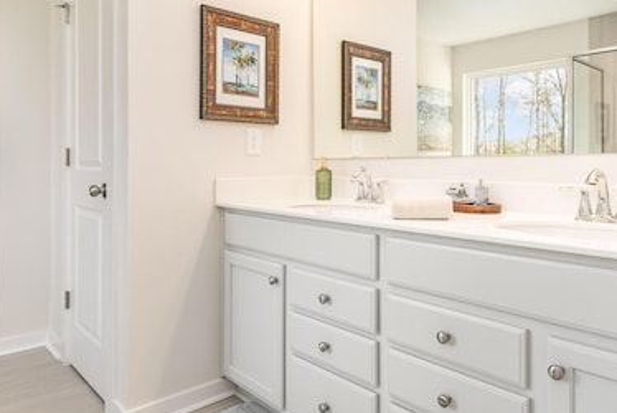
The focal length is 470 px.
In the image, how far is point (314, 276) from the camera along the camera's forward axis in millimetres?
1669

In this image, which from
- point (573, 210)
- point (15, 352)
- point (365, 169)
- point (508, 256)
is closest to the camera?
point (508, 256)

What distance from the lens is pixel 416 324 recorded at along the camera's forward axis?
1.35 metres

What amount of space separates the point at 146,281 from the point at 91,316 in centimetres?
54

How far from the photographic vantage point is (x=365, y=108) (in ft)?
7.26

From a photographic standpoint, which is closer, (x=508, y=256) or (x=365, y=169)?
(x=508, y=256)

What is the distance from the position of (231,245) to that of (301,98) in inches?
32.2

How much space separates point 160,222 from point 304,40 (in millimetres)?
1145

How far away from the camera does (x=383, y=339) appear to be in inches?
57.7

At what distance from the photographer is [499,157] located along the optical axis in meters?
1.76

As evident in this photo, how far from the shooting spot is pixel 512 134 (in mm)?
1716

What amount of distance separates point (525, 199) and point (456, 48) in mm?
647

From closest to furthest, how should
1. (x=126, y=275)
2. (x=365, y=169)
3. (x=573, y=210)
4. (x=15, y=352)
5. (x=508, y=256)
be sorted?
1. (x=508, y=256)
2. (x=573, y=210)
3. (x=126, y=275)
4. (x=365, y=169)
5. (x=15, y=352)

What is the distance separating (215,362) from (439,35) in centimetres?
169

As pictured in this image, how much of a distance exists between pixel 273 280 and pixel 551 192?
3.41 feet

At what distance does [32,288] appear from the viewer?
276 centimetres

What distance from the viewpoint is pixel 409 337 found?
1.38 meters

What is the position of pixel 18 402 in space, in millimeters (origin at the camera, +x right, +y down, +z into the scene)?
(-1253, 833, 2161)

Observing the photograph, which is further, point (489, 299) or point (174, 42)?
point (174, 42)

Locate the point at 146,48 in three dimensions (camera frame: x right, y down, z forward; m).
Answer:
(-0.64, -0.62, 1.80)

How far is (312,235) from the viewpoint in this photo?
165cm

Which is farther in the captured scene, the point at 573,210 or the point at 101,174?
the point at 101,174

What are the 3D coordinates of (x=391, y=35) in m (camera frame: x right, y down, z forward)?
(0.38, -0.78, 2.08)
